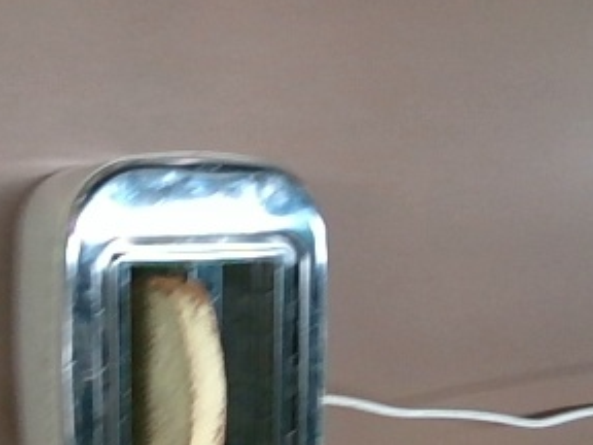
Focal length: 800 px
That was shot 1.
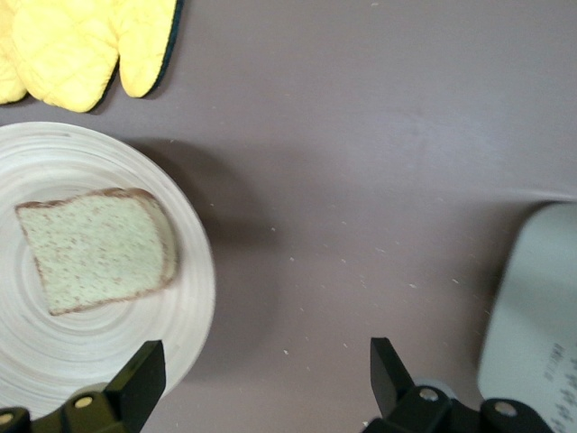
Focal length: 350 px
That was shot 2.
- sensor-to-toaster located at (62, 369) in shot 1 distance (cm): 39.8
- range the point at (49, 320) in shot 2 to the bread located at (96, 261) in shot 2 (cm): 12.9
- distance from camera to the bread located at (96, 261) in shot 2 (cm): 36.4
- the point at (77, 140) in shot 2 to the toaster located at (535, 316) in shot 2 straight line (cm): 46.9
